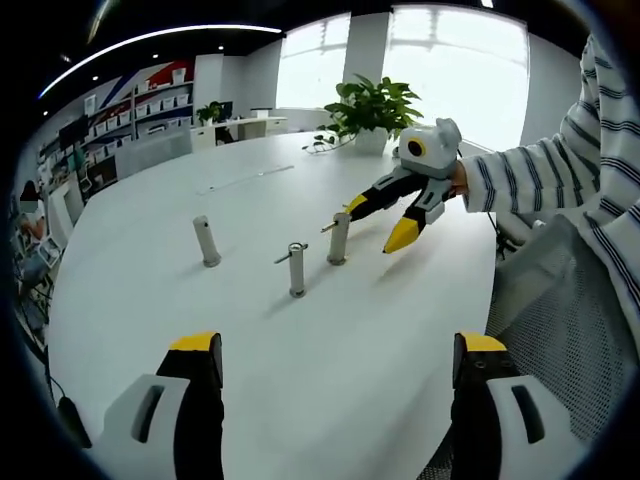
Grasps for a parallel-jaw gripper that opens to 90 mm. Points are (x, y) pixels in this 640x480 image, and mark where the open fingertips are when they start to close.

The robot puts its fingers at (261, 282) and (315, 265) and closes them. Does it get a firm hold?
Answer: Yes

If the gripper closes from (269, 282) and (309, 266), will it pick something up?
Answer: Yes

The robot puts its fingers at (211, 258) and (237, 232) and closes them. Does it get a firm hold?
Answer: No

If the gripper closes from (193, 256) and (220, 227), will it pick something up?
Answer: Yes

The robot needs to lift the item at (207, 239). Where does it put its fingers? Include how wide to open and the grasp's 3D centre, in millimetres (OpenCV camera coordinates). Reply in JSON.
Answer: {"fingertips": [[190, 245], [220, 235]], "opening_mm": 42, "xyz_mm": [-159, -5, 228]}

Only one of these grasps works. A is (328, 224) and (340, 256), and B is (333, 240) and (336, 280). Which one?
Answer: A

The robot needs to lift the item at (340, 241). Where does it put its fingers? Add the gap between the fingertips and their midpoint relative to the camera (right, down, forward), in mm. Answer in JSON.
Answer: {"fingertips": [[316, 232], [361, 245]], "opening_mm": 58, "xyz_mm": [5, -6, 254]}

